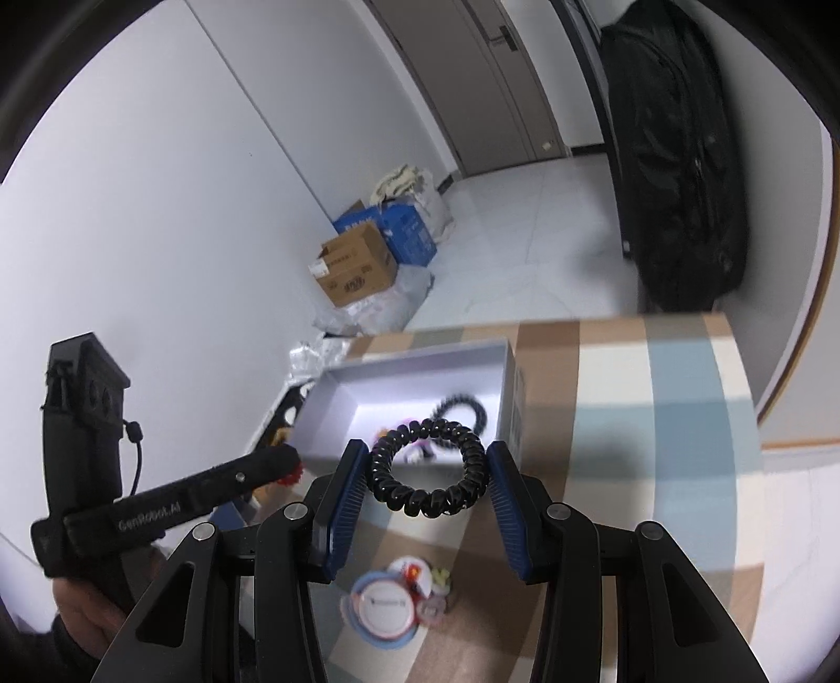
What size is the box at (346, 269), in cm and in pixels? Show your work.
Actual span ≈ 28.9 cm
Opposite edges: (319, 284), (387, 248)
Apparent span = sqrt((387 - 319)^2 + (284 - 248)^2) = 77 px
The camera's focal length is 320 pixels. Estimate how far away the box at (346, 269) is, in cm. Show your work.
Depth = focal length * actual span / apparent span = 320 * 28.9 / 77 = 120.1 cm
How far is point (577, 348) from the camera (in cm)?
26.9
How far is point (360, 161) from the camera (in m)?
1.419
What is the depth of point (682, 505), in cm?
14.2
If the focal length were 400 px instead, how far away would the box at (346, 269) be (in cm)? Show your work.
Depth = focal length * actual span / apparent span = 400 * 28.9 / 77 = 150.1 cm
